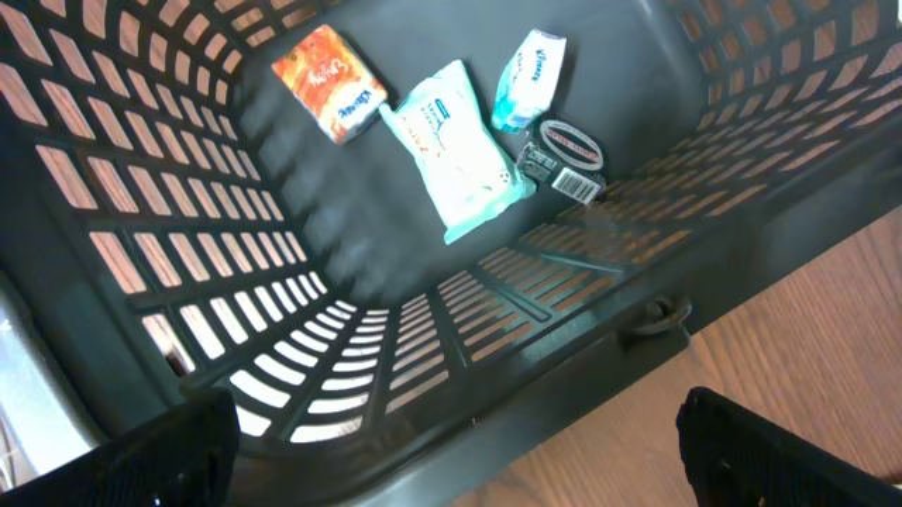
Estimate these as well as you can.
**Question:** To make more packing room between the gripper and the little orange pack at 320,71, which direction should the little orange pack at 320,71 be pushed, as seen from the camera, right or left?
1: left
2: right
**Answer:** 1: left

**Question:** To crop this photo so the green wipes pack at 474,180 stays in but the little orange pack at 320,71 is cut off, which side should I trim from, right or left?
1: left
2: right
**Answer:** 1: left

